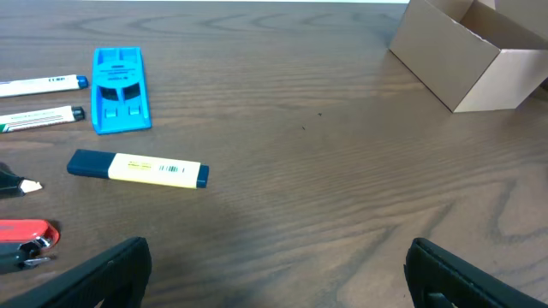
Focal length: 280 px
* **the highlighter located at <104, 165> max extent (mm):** 115
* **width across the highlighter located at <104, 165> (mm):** 23
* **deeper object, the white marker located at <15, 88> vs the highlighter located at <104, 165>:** white marker
